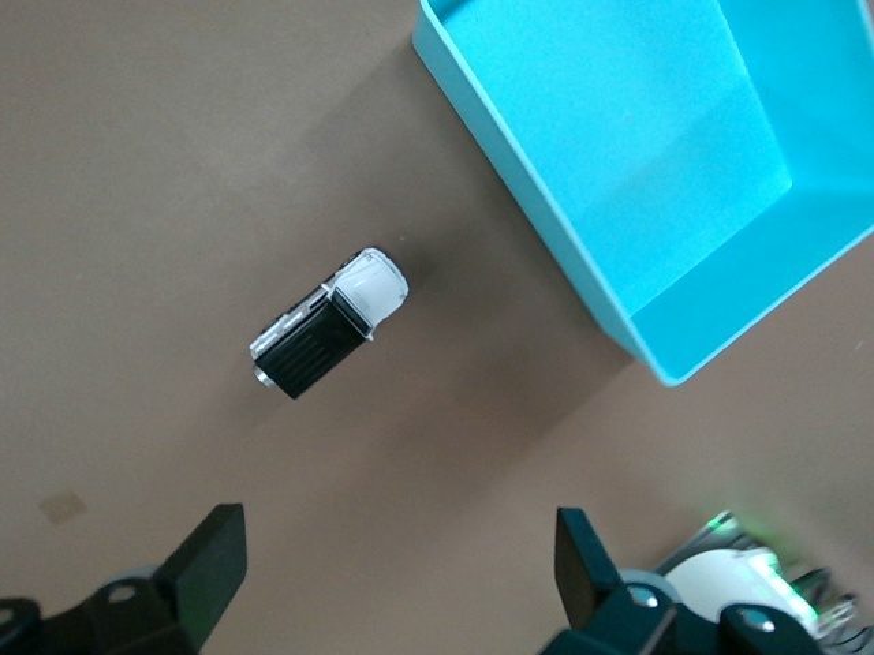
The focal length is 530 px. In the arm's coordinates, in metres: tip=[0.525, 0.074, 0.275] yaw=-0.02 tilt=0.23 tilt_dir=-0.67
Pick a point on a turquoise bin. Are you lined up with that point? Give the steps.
Turquoise bin: at (680, 143)
Spot straight below the gripper: (363, 333)
Offset right in the image ≈ 0.274 m
Offset up in the image ≈ 0.138 m
Image right, in the arm's axes = (cos(yaw), sin(yaw)) = (cos(-0.02), sin(-0.02)) = (1.000, -0.020)
Image up, in the arm's axes = (-sin(yaw), cos(yaw)) = (0.020, 1.000)
Move = offset right · image right + offset up · image up = 0.274 · (1.000, -0.020) + 0.138 · (0.020, 1.000) = (0.277, 0.133) m
New position = tip + move = (0.525, 0.074) + (0.277, 0.133) = (0.802, 0.207) m
Length of the move = √(0.277² + 0.133²) = 0.307 m
Lined up (within 0.02 m)? 0.307 ≥ 0.02, so no
